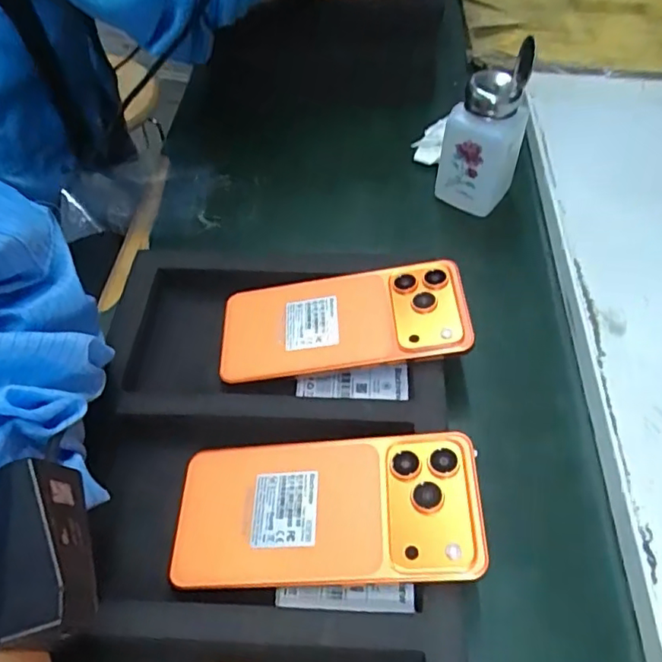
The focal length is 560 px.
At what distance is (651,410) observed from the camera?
344 millimetres

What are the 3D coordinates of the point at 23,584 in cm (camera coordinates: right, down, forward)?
(-10.9, 9.0, 20.5)

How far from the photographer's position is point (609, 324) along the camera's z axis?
38.1 cm

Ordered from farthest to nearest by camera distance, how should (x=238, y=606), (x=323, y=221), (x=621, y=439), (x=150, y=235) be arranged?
(x=323, y=221), (x=150, y=235), (x=621, y=439), (x=238, y=606)

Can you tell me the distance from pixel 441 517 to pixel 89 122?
25.34 inches

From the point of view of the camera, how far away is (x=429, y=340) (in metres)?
0.350

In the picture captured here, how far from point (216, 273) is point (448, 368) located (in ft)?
0.577

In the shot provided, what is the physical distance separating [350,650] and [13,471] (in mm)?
169

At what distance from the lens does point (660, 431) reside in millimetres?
337

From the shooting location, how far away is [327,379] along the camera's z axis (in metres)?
0.369

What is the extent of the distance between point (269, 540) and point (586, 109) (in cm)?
47.7

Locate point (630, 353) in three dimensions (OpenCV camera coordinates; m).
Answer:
(0.198, 0.015, 0.367)

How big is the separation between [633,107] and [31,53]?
1.957 feet

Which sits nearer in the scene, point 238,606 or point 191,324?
point 238,606

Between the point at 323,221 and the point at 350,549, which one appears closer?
the point at 350,549

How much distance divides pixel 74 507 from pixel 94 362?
8.6 centimetres

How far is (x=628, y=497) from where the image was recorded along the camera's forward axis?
12.20 inches

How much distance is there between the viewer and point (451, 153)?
44.7cm

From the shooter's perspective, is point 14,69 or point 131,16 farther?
point 14,69

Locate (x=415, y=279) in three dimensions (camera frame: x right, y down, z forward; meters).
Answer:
(0.057, -0.035, 0.378)

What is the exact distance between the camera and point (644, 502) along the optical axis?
1.011ft

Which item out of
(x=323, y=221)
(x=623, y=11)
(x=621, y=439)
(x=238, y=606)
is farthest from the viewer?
(x=623, y=11)

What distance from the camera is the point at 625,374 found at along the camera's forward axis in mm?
358
